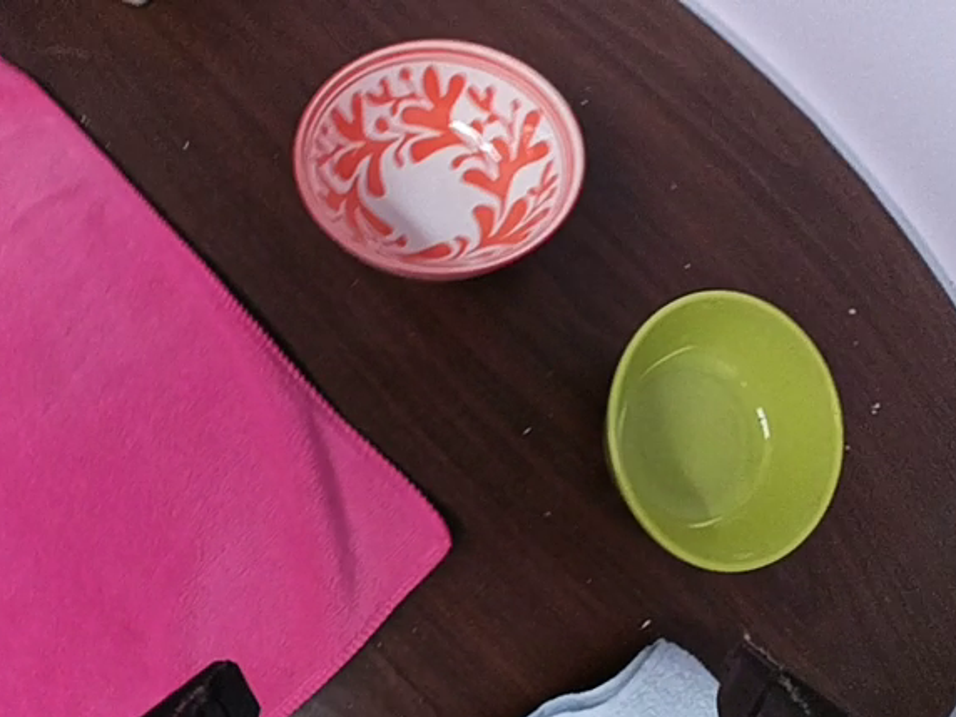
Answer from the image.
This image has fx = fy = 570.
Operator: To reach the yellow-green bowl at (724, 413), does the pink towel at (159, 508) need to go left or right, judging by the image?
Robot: right
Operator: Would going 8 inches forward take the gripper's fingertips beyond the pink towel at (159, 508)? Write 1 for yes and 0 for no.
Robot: 1
